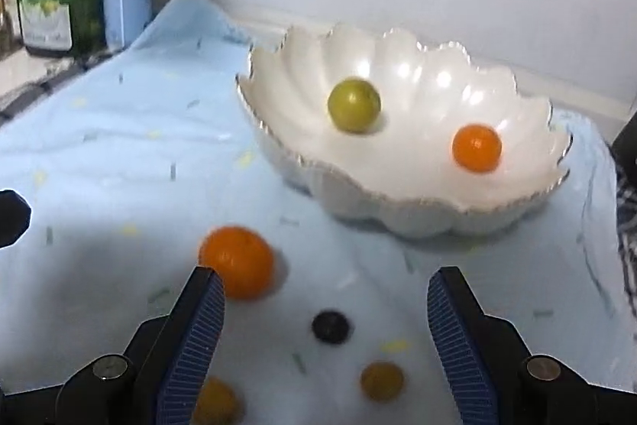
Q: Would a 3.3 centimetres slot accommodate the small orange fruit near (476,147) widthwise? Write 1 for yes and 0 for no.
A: 0
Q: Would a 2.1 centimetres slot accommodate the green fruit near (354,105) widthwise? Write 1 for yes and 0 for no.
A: 0
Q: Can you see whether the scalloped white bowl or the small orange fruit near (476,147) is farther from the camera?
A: small orange fruit
